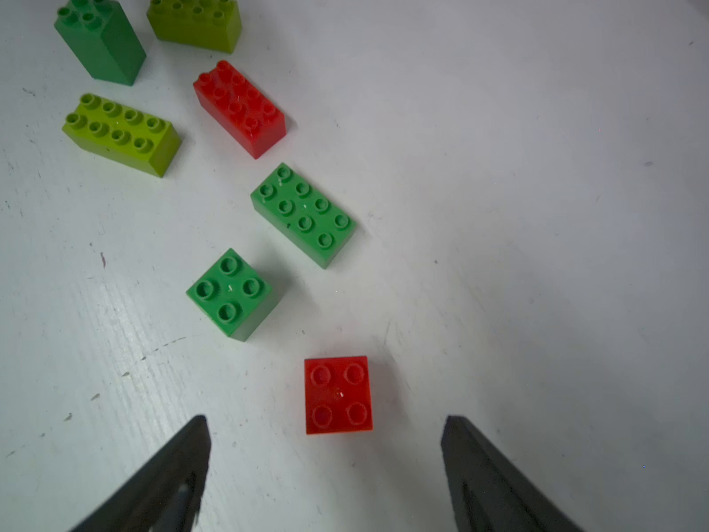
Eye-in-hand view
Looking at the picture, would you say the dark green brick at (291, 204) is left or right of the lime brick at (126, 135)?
right
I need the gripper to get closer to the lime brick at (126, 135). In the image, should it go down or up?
up
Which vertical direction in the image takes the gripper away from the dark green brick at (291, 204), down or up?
down
